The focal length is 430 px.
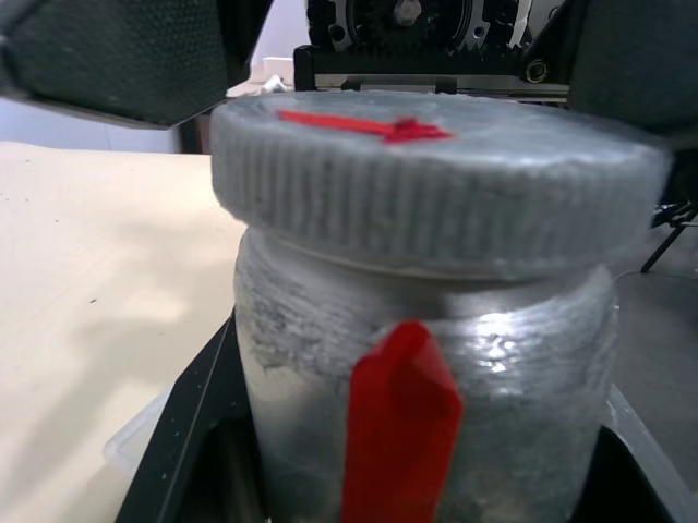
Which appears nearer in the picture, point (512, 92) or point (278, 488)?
point (278, 488)

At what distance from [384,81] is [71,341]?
0.267 m

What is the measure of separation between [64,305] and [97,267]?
0.170ft

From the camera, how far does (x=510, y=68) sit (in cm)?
10.6

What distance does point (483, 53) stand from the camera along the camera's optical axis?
0.109 metres

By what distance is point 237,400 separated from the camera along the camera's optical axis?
0.063m

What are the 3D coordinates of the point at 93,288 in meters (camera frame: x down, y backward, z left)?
(0.019, -0.326, 0.196)

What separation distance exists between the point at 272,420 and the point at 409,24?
103mm

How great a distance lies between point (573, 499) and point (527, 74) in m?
0.091

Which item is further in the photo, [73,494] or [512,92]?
[73,494]

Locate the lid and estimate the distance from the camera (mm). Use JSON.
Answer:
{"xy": [436, 180], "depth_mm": 53}

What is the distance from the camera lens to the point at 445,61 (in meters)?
0.112

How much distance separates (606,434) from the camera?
0.203ft

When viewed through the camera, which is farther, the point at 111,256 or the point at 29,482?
the point at 111,256

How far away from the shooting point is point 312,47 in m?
0.120

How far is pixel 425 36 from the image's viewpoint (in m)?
0.112

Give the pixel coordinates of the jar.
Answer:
(413, 413)

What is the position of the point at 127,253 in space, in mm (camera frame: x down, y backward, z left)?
(-9, -371, 192)

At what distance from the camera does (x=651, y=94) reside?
0.214ft
